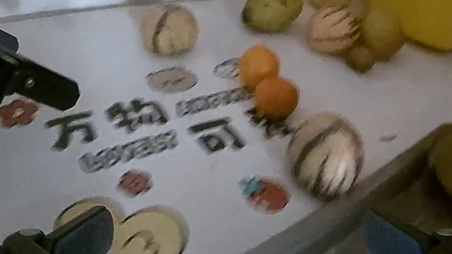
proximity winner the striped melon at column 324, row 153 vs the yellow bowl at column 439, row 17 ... striped melon
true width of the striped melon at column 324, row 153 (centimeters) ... 4.8
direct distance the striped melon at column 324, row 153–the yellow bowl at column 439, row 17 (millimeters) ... 306
